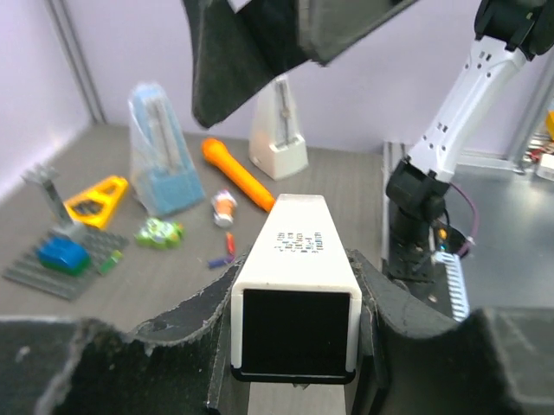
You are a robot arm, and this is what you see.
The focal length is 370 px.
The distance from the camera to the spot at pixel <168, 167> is 66 cm.
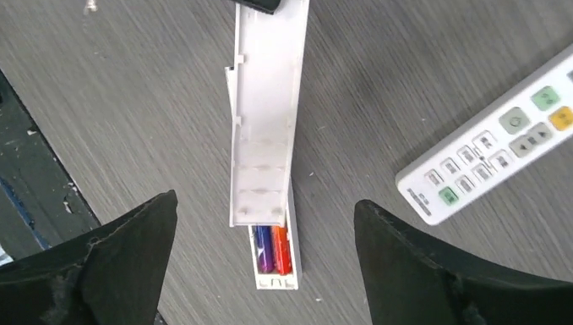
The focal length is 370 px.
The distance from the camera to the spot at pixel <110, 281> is 9 cm.
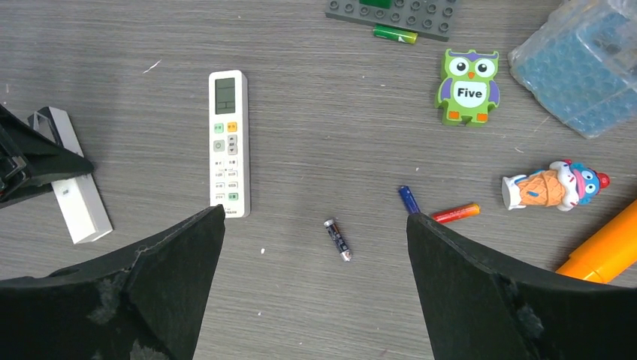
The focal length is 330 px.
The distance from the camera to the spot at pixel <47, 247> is 36 cm.
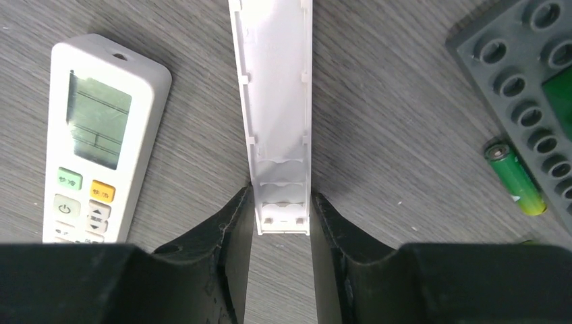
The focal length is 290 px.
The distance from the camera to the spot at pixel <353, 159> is 14 cm.
